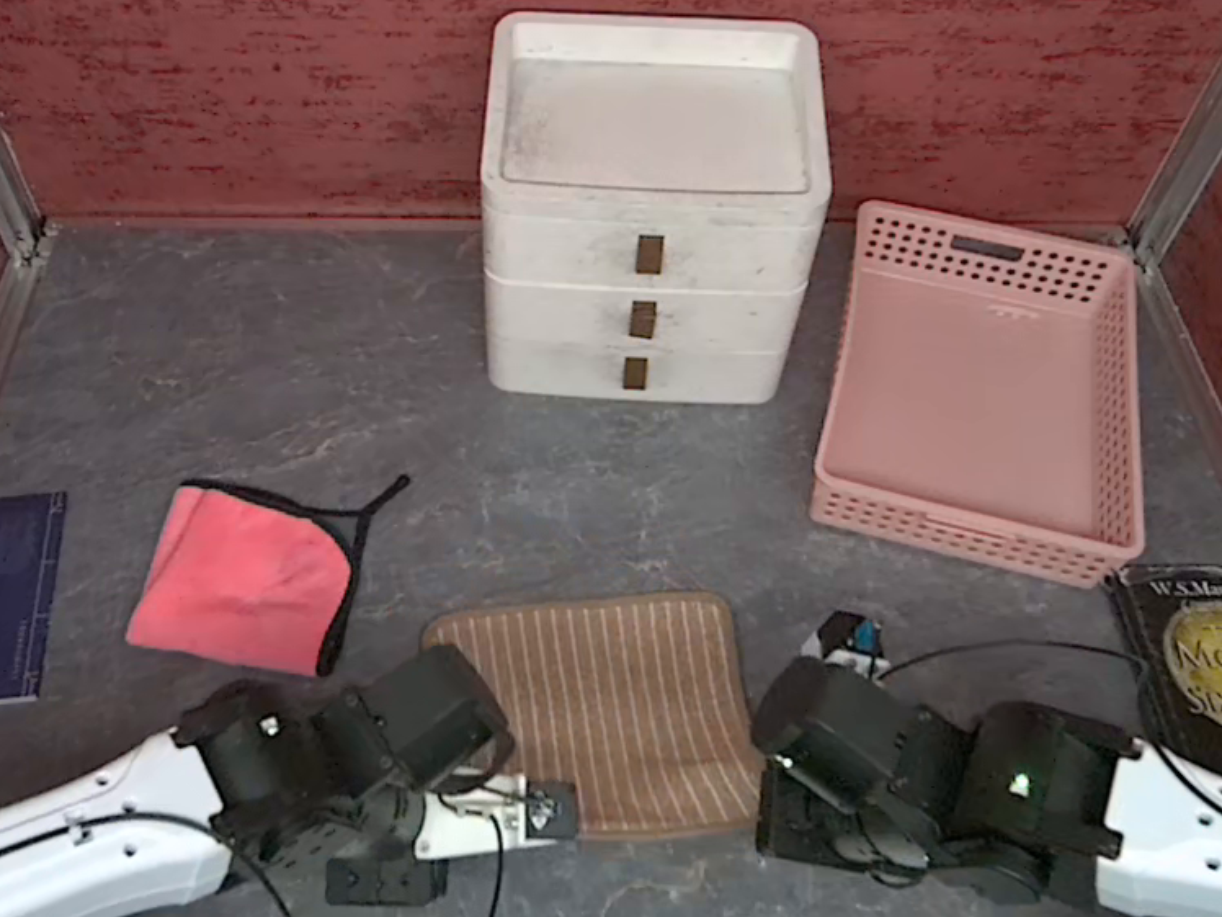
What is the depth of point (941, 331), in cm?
116.8
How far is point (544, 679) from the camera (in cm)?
91.5
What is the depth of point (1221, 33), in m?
1.088
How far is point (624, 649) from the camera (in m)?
0.935
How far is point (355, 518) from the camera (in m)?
1.007
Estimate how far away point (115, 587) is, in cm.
97.0
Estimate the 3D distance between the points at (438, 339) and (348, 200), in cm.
20.4
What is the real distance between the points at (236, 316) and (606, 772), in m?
0.568
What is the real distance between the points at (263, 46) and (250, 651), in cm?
54.5
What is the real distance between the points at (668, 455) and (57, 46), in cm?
68.1
